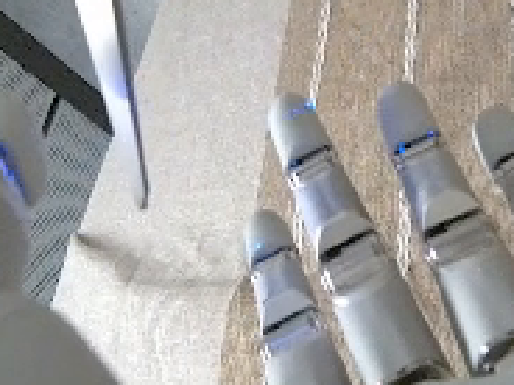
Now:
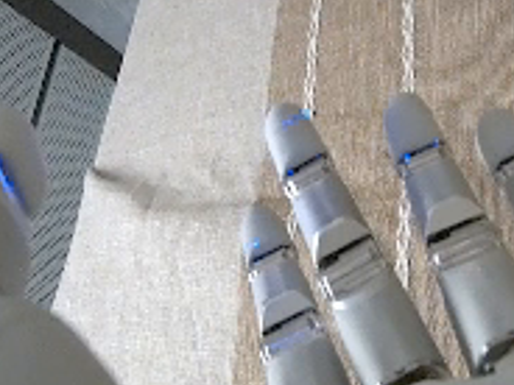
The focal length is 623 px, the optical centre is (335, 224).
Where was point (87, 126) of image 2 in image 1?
[78, 184]
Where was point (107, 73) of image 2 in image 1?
[104, 130]
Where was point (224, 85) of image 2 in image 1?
[217, 157]
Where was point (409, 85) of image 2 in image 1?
hidden
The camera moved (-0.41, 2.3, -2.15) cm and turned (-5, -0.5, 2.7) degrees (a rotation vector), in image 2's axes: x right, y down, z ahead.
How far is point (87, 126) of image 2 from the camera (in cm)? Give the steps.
Match in image 1: (78, 184)
Lens distortion: small, but non-square pixels can throw off triangulation
Depth: about 161.8 cm
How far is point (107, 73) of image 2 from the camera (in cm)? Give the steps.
Match in image 1: (104, 130)
Lens distortion: small, but non-square pixels can throw off triangulation
Depth: about 168.9 cm
